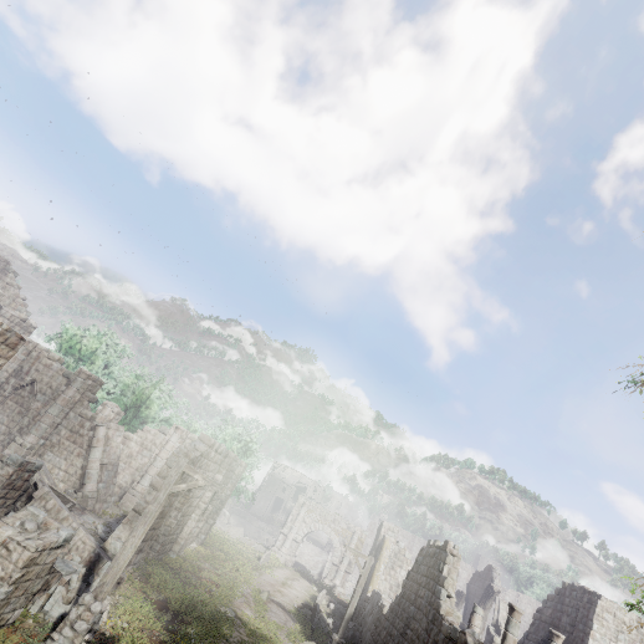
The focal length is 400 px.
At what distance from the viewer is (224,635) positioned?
14575mm

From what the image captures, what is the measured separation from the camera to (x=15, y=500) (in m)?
14.8

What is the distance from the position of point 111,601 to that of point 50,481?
10.00 meters

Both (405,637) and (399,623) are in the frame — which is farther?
(399,623)

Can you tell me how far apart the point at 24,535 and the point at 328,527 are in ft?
113

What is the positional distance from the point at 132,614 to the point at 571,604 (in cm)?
2391

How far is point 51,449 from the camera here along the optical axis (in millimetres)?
22986

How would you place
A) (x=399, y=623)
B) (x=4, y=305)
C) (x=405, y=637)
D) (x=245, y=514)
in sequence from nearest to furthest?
1. (x=405, y=637)
2. (x=399, y=623)
3. (x=4, y=305)
4. (x=245, y=514)

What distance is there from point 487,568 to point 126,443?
31656mm

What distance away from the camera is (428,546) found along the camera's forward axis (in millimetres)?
19228

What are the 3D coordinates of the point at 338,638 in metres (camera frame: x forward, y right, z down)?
(17.89, 0.75, 14.33)

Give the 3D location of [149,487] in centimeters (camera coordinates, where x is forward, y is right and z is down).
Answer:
(1576, -684, 661)

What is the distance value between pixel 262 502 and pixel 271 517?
330 centimetres

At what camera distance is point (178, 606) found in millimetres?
14702

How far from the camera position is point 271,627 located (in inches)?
707

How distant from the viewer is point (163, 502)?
10486mm

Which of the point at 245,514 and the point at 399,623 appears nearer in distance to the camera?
the point at 399,623

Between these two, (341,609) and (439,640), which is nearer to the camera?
(439,640)

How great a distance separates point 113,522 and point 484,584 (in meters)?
30.2

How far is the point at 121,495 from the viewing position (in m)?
26.6

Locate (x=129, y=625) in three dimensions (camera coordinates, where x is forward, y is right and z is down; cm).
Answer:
(1194, -579, 917)

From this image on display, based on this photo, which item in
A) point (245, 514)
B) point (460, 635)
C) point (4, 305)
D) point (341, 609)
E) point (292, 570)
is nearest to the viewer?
point (460, 635)

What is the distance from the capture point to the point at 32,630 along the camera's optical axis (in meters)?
9.36
